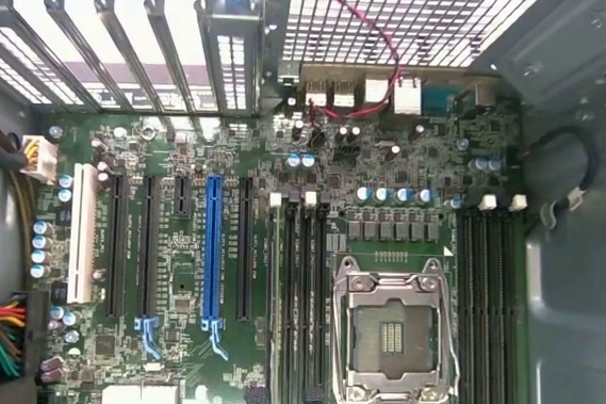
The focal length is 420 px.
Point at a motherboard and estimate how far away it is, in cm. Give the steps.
Position in the image: (284, 255)
Opposite edges: (51, 309), (524, 291)
Size in pixels = √((524 − 51)² + (309 − 291)²) = 473 px
True size ≈ 30.7 cm
Distance = focal length × true size / size in pixels = 420 × 30.7 / 473 = 27.3 cm
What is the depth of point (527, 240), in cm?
28.1
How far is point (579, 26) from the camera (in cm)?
18.3
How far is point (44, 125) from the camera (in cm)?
27.8
